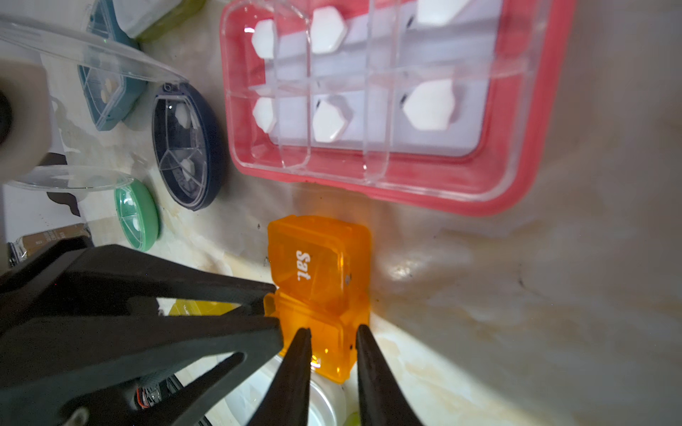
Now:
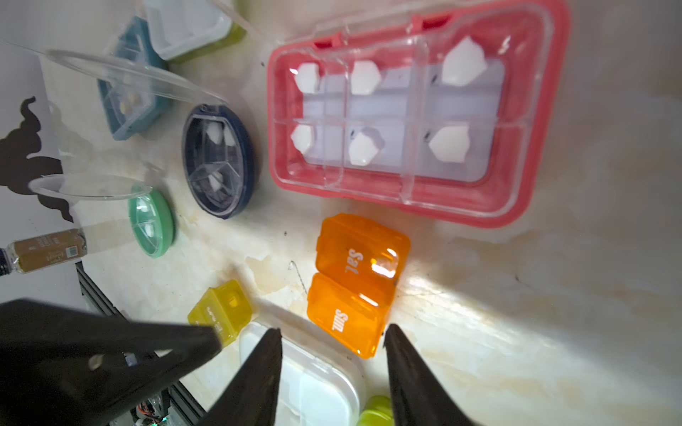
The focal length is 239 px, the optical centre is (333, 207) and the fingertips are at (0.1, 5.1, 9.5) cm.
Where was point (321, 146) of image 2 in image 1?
[285, 122]
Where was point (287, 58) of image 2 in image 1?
[238, 14]
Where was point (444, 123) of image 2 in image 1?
[422, 78]
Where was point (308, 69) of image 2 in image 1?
[265, 28]
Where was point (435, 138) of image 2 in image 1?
[411, 100]
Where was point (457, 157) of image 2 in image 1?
[439, 123]
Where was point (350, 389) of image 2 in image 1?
[326, 406]
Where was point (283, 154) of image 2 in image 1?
[247, 135]
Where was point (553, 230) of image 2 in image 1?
[567, 220]
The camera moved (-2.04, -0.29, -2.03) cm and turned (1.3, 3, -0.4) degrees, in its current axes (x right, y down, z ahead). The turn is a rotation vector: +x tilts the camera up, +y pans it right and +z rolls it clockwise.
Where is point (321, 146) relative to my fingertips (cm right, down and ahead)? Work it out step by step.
In image 1: (285, 122)
Lens distortion: small
Corrected for the turn = (285, 122) rotated by (-1.3, -3, 0.4) degrees = (273, 127)
Shift in x = 273 - 321 = -48 px
Pixels from centre = 273 - 333 = -60 px
Depth = (focal length * move right - pixels from centre * move ahead) / shift = (239 * (-2.04) - (-60) * (-2.03)) / (-48) = (-487.56 - 121.8) / (-48) = -609.36 / (-48) = 12.7 cm
Right of the camera ~ -0.6 cm
Down from the camera ~ -3.0 cm
From the fingertips = (right, down, depth) - fingertips = (-0.6, -3.0, 12.7) - (0.1, 5.1, 9.5) = (-0.7, -8.1, 3.2) cm
Would closing now pinch that exact spot? no
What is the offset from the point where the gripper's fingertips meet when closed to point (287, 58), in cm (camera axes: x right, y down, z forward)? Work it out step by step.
In image 1: (238, 14)
Lens distortion: small
Corrected for the turn = (238, 14) rotated by (-1.3, -3, 0.4) degrees = (226, 18)
Shift in x = 226 - 287 = -61 px
Pixels from centre = 226 - 333 = -107 px
Depth = (focal length * move right - pixels from centre * move ahead) / shift = (239 * (-2.04) - (-107) * (-2.03)) / (-61) = (-487.56 - 217.21) / (-61) = -704.77 / (-61) = 11.6 cm
Right of the camera ~ -2.3 cm
Down from the camera ~ -6.8 cm
From the fingertips = (right, down, depth) - fingertips = (-2.3, -6.8, 11.6) - (0.1, 5.1, 9.5) = (-2.4, -11.9, 2.1) cm
Would closing now pinch that exact spot? no
